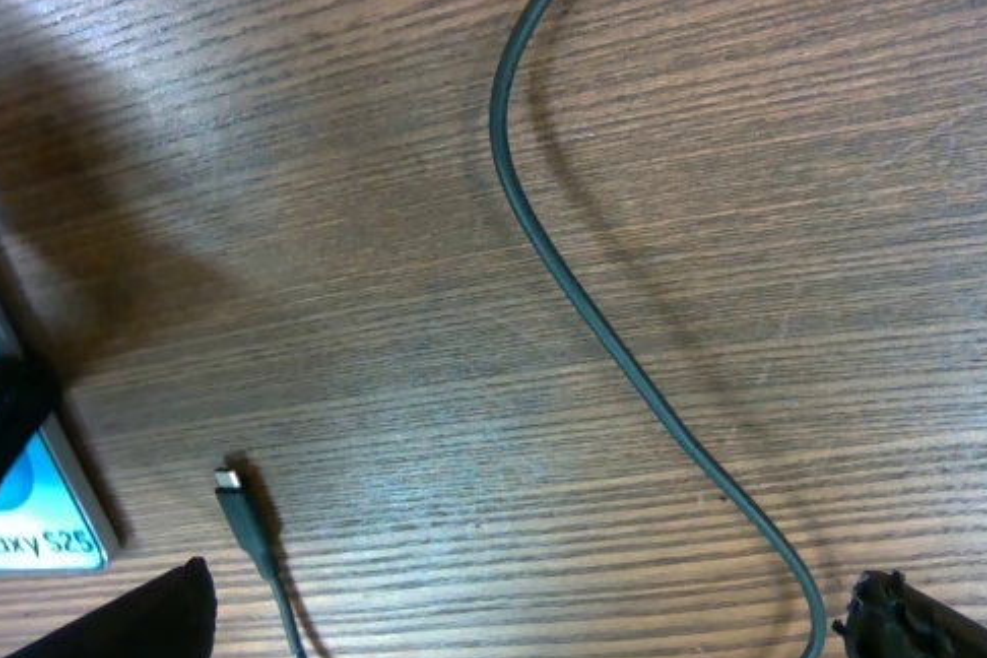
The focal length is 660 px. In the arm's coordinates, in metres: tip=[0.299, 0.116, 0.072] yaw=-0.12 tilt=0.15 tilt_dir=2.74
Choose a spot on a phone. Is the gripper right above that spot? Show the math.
Phone: at (43, 533)
Spot straight below the gripper: (578, 373)
Offset right in the picture ≈ -0.173 m
Offset up in the picture ≈ -0.066 m
Picture right, in the arm's axes = (cos(yaw), sin(yaw)) = (cos(-0.12), sin(-0.12)) = (0.993, -0.120)
Picture up, in the arm's axes = (-sin(yaw), cos(yaw)) = (0.120, 0.993)
Move = offset right * picture right + offset up * picture up = -0.173 * (0.993, -0.120) + (-0.066) * (0.120, 0.993) = (-0.180, -0.045) m
Goal = tip + move = (0.299, 0.116) + (-0.180, -0.045) = (0.119, 0.071) m
Length of the move = sqrt((-0.180)^2 + (-0.045)^2) = 0.186 m
Lined up (within 0.02 m)? 0.186 >= 0.02, so no
